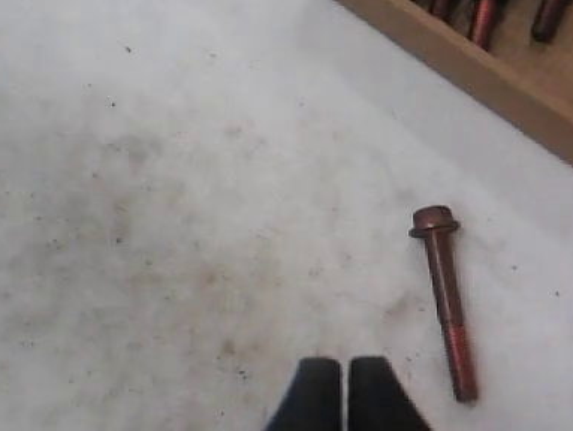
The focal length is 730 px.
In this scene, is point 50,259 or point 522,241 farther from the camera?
point 50,259

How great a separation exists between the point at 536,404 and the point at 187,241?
155mm

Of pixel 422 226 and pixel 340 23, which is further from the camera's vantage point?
pixel 340 23

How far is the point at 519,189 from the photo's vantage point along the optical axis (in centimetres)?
29.6

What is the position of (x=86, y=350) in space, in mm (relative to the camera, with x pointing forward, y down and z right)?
(310, 55, -81)

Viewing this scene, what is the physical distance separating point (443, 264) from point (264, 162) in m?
0.09

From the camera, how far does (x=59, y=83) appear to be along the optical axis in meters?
0.35

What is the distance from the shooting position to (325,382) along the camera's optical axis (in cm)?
10.4

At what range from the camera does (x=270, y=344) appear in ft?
0.97

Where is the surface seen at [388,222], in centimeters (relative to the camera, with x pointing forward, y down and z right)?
(30.2, 0.3, 4.2)

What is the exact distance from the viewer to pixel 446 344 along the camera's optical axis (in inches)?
10.92

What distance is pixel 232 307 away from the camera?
0.30 m

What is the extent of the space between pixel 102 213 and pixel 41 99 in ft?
0.22

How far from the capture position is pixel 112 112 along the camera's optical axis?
0.34 metres

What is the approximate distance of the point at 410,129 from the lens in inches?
12.31

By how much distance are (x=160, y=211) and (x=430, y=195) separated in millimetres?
116

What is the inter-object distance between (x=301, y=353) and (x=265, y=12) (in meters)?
0.16

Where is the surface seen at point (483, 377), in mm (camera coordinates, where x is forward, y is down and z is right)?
(278, 62, 76)

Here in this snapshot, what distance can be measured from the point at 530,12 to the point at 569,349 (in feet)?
0.48

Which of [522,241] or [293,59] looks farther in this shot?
[293,59]

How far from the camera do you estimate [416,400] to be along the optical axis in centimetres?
28.0
